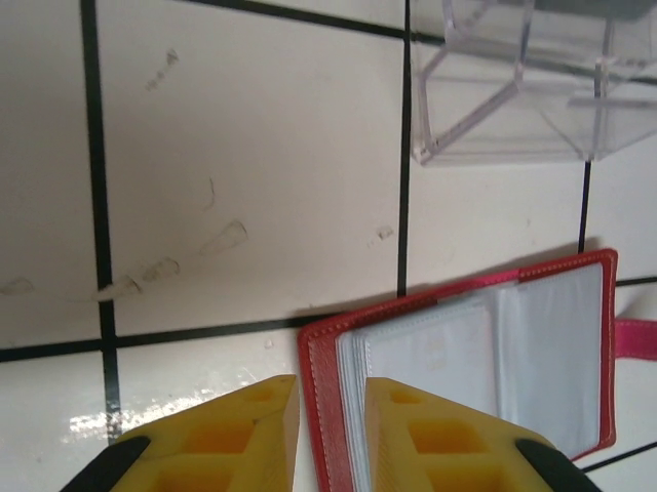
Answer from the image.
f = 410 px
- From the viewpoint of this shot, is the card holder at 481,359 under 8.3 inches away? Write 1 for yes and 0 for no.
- 1
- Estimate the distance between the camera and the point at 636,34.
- Its depth is about 7.4 inches.
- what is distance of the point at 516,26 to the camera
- Maybe 6.3 inches.
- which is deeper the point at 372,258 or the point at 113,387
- Probably the point at 372,258.
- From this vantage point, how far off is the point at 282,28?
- Looks like 5.0 inches.
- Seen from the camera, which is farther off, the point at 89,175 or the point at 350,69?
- The point at 350,69 sits farther back.
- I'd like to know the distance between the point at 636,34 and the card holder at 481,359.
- It's about 6.6 inches.
